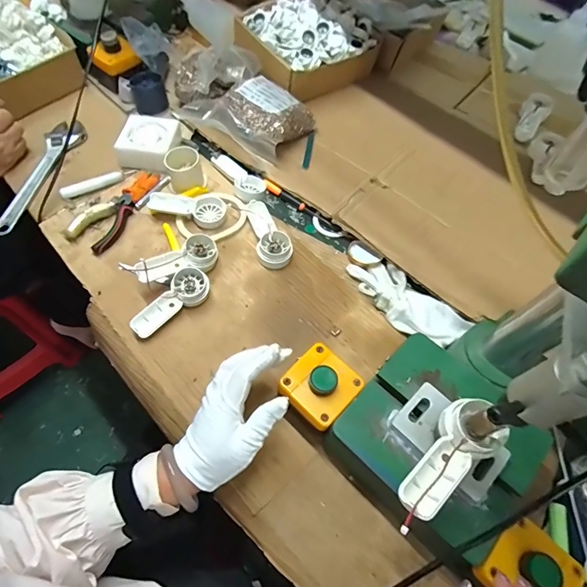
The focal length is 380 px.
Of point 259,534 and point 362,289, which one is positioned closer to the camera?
point 259,534

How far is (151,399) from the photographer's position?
0.444 m

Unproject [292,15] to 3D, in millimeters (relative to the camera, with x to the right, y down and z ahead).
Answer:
(-5, -482, 691)

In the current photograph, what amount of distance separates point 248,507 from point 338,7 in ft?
2.681

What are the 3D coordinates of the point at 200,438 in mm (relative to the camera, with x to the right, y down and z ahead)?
(-91, 142, 364)

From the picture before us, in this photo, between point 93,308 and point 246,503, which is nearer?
point 246,503

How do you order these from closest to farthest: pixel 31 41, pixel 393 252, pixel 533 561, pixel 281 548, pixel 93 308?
pixel 533 561
pixel 281 548
pixel 93 308
pixel 393 252
pixel 31 41

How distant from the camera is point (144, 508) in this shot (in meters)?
0.345

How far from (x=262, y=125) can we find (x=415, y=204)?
26.5cm

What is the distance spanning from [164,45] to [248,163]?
302 mm

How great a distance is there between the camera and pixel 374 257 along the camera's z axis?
55.5 centimetres

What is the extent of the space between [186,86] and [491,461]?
2.148 feet

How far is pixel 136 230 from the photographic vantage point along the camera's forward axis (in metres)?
0.554

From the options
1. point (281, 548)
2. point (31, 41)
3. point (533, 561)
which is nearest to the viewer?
point (533, 561)

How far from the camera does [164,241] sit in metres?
0.550

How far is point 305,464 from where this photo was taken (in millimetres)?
408

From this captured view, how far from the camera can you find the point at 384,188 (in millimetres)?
621

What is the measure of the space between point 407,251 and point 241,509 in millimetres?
390

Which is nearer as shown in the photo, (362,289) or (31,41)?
(362,289)

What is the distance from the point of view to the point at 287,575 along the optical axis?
36.1 cm

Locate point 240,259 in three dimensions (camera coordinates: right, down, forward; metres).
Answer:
(-0.075, -0.047, 0.536)

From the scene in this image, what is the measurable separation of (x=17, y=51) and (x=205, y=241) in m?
0.538

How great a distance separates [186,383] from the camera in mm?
440
